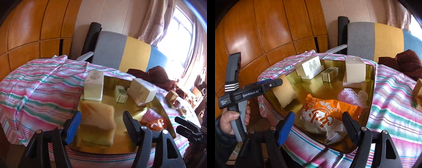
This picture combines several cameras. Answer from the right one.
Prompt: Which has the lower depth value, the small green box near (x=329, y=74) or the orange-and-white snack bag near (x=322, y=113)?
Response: The orange-and-white snack bag

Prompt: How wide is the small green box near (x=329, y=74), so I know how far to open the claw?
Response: 1.6 inches

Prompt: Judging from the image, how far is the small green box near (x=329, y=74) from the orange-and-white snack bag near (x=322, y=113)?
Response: 6.2 inches

